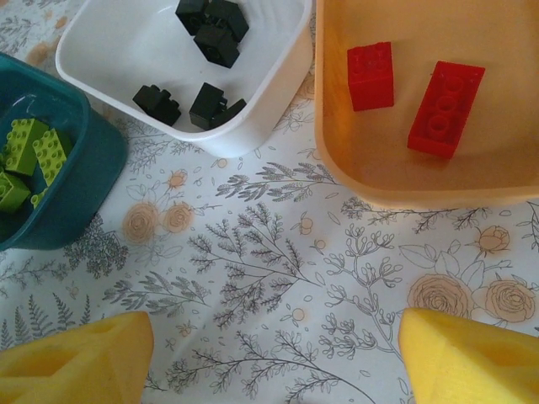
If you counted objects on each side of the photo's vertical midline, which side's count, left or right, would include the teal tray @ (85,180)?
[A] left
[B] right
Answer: [A]
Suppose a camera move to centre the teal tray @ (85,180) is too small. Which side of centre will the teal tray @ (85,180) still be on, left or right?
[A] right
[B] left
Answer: [B]
